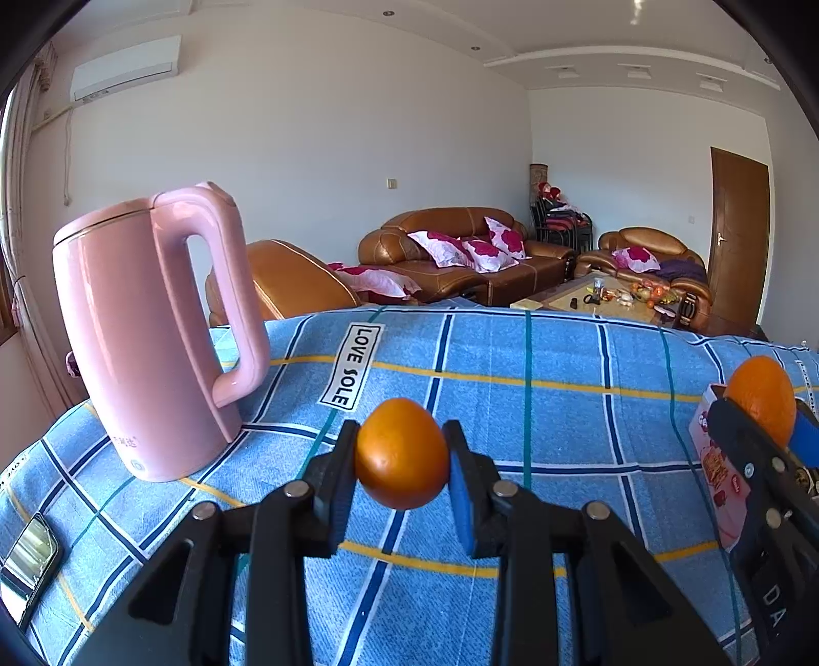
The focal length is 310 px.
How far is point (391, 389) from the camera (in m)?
0.259
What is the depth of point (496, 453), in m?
0.209
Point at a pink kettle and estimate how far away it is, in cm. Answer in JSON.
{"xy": [160, 392], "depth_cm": 17.6}
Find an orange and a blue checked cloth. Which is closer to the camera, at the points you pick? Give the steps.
Orange: pixel (402, 452), depth: about 9.5 cm
Blue checked cloth: pixel (581, 408), depth: about 22.6 cm
Comparison: 9.5 < 22.6
Closer to the camera: orange
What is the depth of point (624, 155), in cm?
252.5
